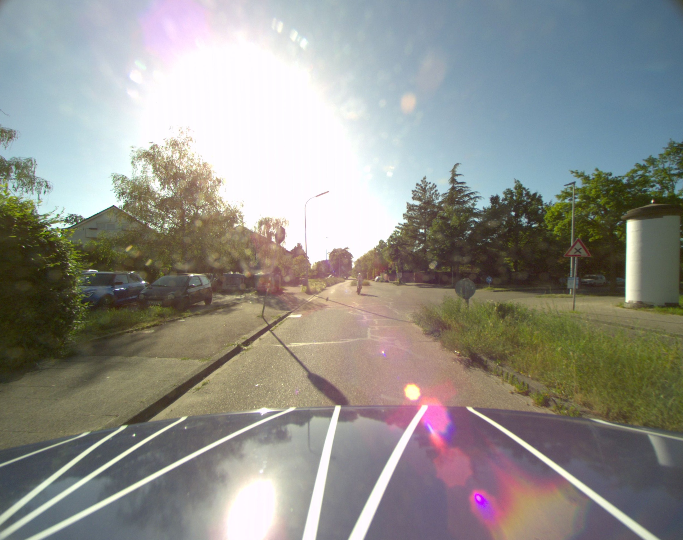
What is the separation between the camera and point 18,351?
381 centimetres

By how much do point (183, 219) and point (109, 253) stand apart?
6.00 metres

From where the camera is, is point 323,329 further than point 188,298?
No

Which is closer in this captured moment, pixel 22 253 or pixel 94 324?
pixel 22 253

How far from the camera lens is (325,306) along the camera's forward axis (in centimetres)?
1394

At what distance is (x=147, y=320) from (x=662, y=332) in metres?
14.9

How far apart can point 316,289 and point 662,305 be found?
1934cm

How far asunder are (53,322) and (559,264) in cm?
5926

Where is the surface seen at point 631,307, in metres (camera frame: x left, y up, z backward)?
(-11.88, -1.55, -10.63)

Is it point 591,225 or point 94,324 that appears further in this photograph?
point 591,225

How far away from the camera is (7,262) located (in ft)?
12.5

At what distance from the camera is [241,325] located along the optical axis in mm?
7897

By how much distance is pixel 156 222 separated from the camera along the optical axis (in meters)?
21.3

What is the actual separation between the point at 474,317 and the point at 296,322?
593 cm

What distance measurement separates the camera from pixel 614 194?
1939 centimetres

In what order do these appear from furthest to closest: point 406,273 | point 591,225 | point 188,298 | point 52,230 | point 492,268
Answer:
1. point 406,273
2. point 492,268
3. point 591,225
4. point 188,298
5. point 52,230

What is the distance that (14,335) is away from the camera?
379cm

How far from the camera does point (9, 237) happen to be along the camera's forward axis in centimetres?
379

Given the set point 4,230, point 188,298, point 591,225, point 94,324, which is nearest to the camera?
point 4,230

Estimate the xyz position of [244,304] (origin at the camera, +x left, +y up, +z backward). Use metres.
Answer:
(5.12, -1.84, -13.35)

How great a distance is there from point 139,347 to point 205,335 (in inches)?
57.1

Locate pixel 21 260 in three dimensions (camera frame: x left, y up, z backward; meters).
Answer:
(5.07, 0.14, -4.00)

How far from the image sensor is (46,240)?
4584 mm
